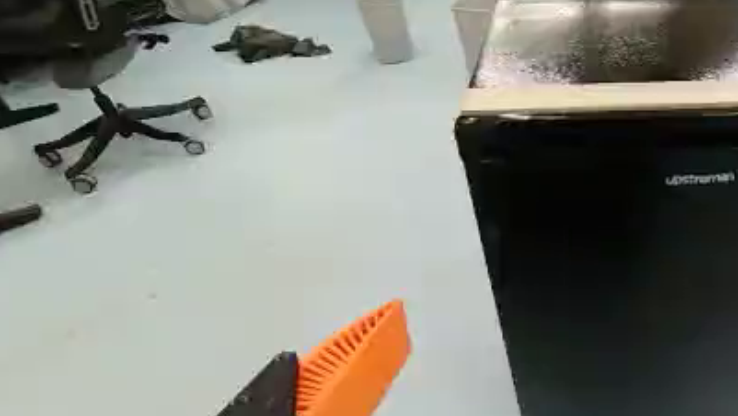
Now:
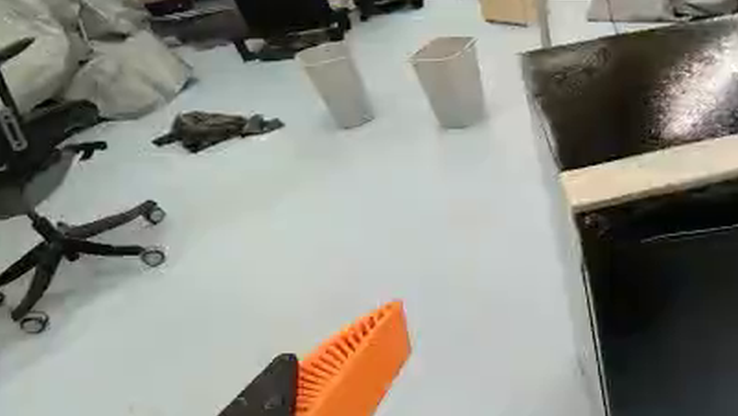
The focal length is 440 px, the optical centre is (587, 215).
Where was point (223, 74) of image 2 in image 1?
out of view
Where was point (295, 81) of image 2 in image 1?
[348, 12]
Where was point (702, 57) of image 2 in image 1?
[638, 23]
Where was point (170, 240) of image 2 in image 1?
[211, 135]
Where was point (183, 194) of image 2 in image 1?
[229, 97]
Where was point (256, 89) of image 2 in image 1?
[313, 14]
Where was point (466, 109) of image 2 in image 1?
hidden
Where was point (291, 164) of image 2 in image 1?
[329, 88]
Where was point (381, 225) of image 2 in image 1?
[395, 155]
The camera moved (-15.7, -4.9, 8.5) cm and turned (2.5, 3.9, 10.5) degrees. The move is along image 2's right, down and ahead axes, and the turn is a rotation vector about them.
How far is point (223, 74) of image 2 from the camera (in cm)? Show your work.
In image 1: out of view, so can't triangulate
Depth by eye ~ 355.4 cm
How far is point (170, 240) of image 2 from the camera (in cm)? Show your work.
In image 1: (211, 135)
Lens distortion: too large to triangulate
Depth by eye ~ 177.3 cm
